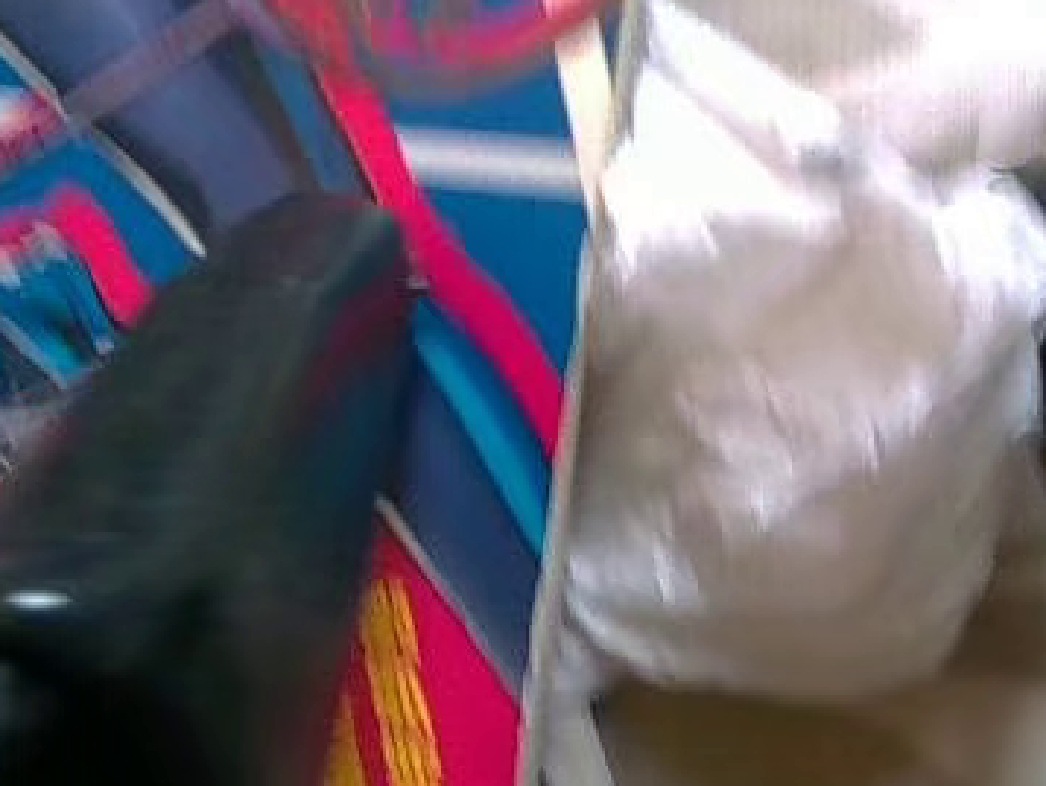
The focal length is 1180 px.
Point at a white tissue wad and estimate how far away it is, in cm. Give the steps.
Location: (810, 331)
Edge pixels: (759, 693), (845, 127)
Size in the image = √((845 - 759)² + (693 - 127)²) = 572 px
True size ≈ 4.6 cm
Distance from the camera = focal length · true size / size in the image = 1180 · 4.6 / 572 = 9.5 cm
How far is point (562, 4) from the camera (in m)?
0.095
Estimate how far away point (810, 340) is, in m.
0.087
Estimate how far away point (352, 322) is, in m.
0.085
